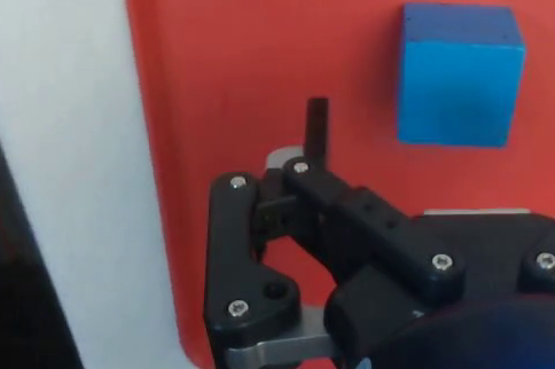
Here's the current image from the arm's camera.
> Is the red tray at pixel (260, 13) farther from the camera than the blue block at pixel (461, 67), or is it the other way around?
red tray
> How wide is the blue block at pixel (461, 67) from the gripper's point of view? Use cm. Number only.
4.5
